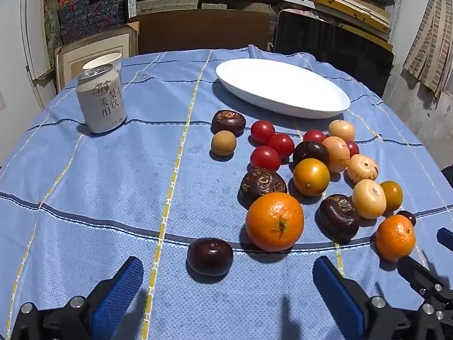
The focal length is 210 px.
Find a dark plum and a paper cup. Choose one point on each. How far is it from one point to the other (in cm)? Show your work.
Dark plum: pixel (209, 256), depth ≈ 13.5 cm
Paper cup: pixel (104, 60), depth ≈ 25.0 cm
Offset across the image ≈ 34.4 cm
Depth offset = 25.0 − 13.5 = 11.5 cm
Total distance = √(offset across the image² + depth offset²) = √(34.4² + 11.5²) = 36.3 cm
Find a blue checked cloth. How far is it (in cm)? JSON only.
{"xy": [96, 188], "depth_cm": 19.2}
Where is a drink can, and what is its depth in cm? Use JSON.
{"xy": [101, 98], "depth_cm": 20.9}
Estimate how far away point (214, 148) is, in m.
0.219
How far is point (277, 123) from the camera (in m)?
0.285
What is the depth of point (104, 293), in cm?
7.1
